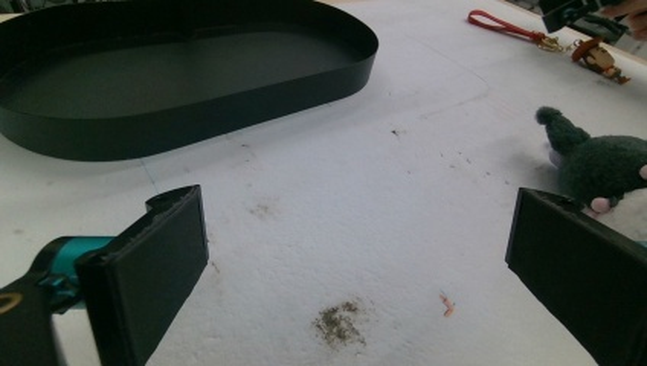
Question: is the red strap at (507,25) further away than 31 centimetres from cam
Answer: yes

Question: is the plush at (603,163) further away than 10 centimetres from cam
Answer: yes

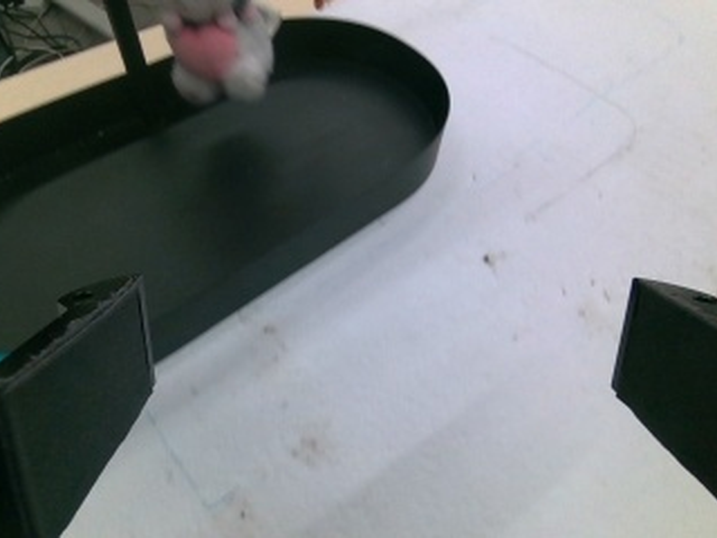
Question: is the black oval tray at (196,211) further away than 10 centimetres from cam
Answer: yes

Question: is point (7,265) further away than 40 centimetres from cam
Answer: no

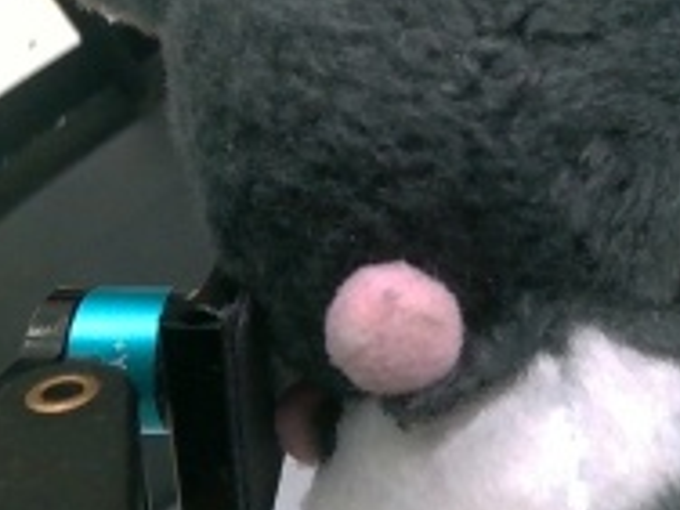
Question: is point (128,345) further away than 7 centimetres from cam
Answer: yes

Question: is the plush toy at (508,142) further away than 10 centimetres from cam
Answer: no

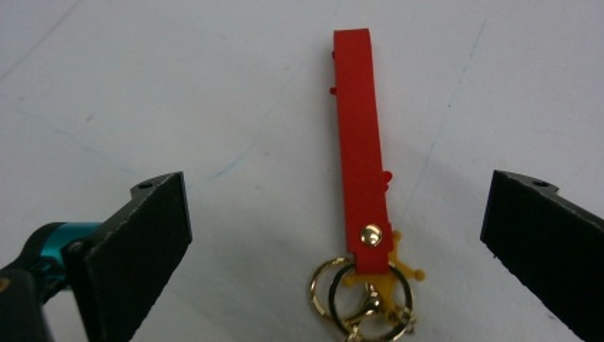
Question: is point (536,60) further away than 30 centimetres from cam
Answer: no

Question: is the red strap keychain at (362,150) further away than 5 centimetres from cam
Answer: yes

